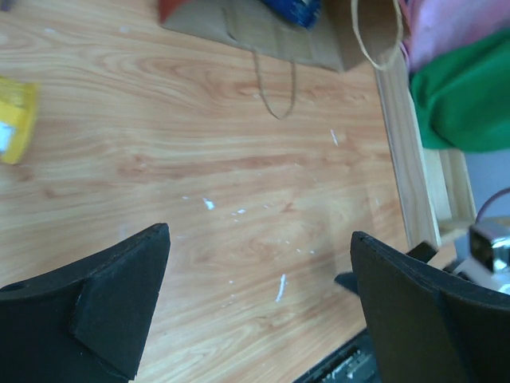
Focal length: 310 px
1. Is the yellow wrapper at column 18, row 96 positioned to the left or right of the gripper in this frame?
left
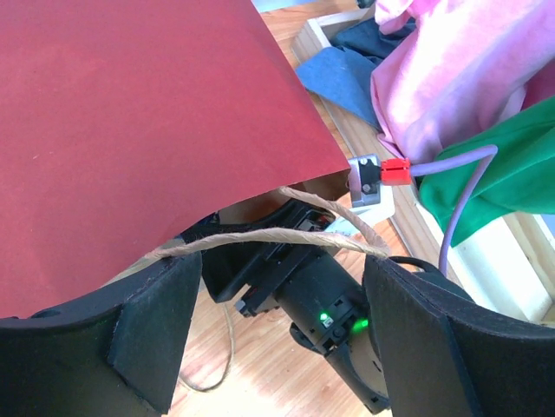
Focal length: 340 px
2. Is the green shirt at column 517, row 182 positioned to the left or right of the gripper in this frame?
right
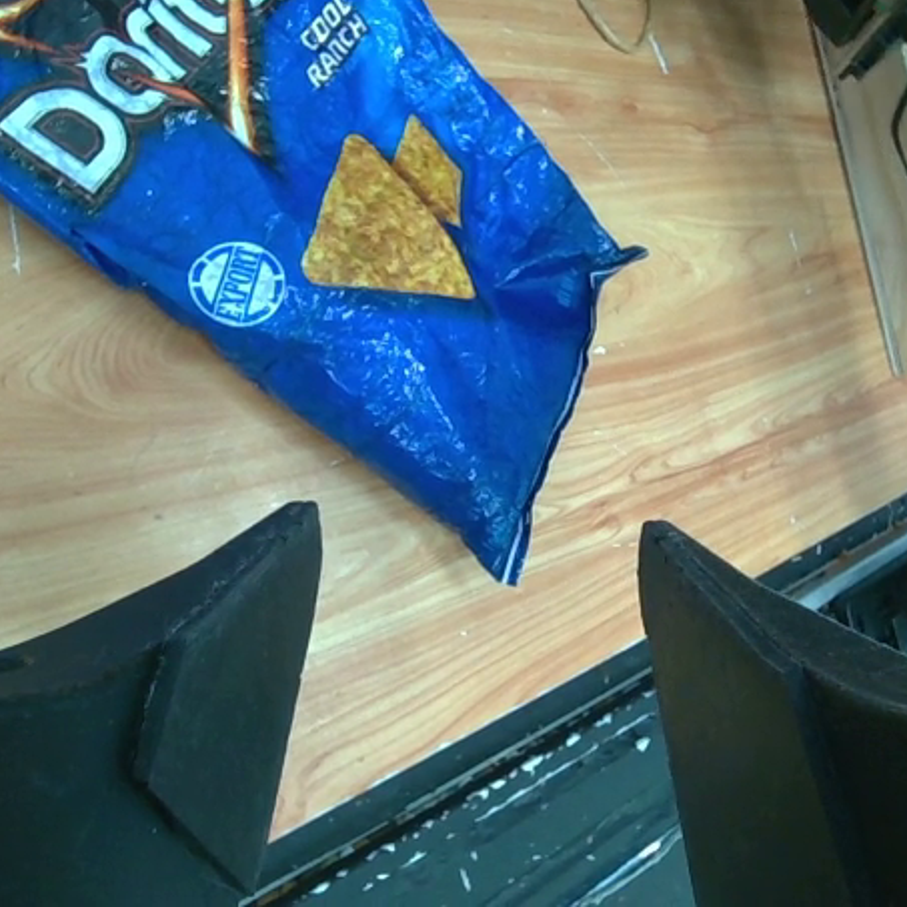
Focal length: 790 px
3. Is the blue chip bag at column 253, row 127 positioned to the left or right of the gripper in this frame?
left
